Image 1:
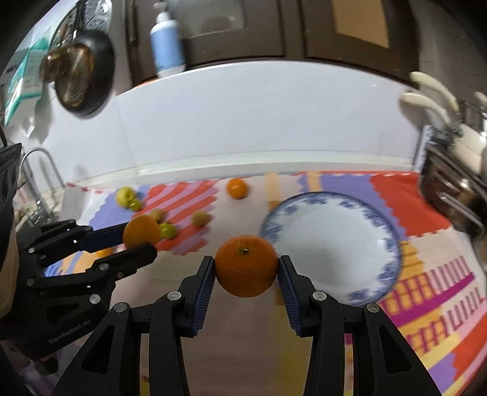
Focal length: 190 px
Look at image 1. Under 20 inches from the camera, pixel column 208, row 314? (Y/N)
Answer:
Y
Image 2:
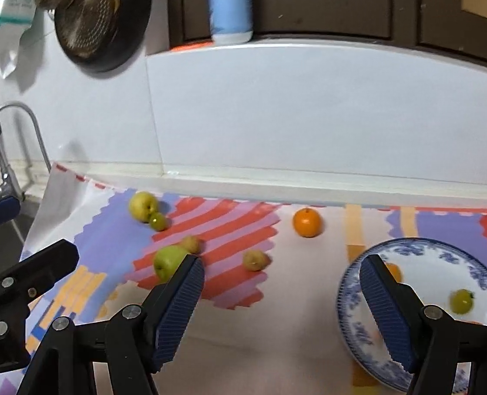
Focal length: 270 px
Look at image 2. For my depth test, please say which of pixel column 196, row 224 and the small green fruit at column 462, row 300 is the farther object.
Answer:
It's pixel column 196, row 224.
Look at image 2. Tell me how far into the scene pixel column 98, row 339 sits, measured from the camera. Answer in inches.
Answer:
Its depth is about 2.8 inches.
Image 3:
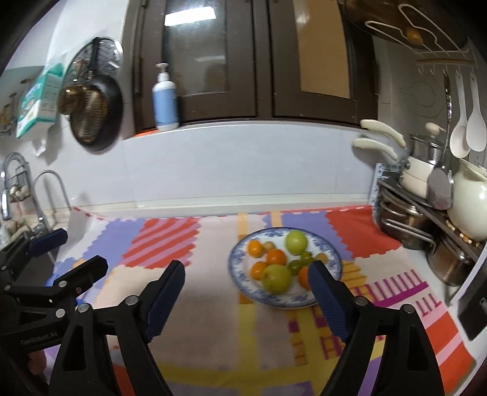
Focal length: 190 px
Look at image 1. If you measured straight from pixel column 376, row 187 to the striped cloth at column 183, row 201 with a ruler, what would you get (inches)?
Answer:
Somewhere around 16.4 inches.
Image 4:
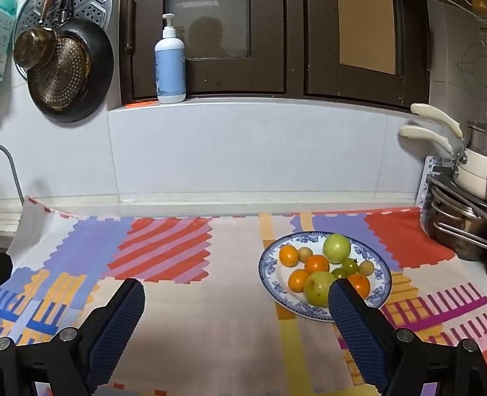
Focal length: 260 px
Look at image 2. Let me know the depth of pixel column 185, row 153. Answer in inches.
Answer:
Roughly 17.0 inches from the viewpoint.
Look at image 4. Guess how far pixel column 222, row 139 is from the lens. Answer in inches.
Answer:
Looks like 19.6 inches.
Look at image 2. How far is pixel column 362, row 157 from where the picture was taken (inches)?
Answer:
Depth: 14.0 inches.
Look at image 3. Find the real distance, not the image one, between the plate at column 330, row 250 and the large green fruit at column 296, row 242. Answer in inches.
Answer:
About 3.2 inches apart.
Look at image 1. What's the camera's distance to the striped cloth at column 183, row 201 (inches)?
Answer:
Approximately 14.4 inches.
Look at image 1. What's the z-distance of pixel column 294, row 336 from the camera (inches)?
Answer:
Roughly 6.2 inches.
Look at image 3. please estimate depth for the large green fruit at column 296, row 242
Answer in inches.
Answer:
I'd estimate 13.8 inches.
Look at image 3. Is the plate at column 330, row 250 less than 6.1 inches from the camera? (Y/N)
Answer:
N
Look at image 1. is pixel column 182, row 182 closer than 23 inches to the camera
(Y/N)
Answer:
Y
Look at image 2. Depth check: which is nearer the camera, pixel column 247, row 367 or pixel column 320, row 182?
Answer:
That would be pixel column 247, row 367.
